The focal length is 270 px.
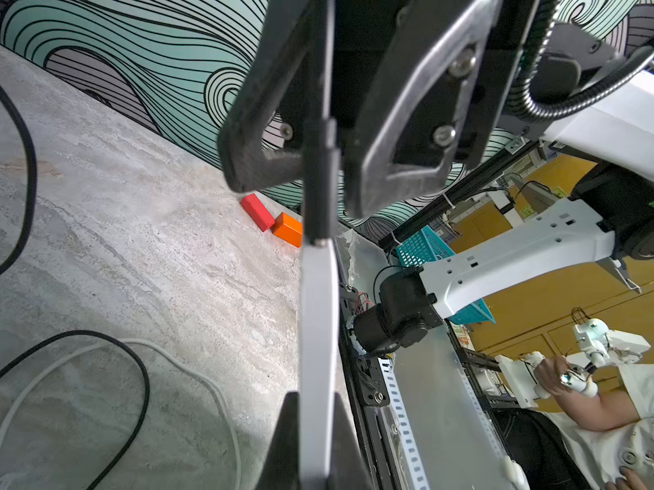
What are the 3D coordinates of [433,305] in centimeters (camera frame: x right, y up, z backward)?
(13.9, -7.5, -37.3)

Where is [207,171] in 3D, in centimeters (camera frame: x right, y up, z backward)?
(-19.0, 10.8, -42.5)

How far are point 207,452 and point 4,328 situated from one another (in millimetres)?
174

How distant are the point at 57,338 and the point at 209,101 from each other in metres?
0.37

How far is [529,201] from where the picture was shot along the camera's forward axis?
75.5 centimetres

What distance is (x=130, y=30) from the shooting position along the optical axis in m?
0.35

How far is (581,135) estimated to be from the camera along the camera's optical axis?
0.738ft

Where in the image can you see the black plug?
(319, 177)

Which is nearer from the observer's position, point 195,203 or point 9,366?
point 9,366

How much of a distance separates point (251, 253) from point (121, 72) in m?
0.31

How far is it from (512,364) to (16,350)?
3.823ft

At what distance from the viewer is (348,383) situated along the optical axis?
40.5 centimetres

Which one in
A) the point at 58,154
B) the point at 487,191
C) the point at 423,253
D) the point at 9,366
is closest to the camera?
the point at 9,366

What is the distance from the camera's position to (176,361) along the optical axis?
0.24 metres

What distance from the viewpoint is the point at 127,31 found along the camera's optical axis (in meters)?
0.35

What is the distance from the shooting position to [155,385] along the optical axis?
224 millimetres

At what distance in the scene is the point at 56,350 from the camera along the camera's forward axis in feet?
0.62

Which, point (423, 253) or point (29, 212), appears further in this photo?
point (423, 253)
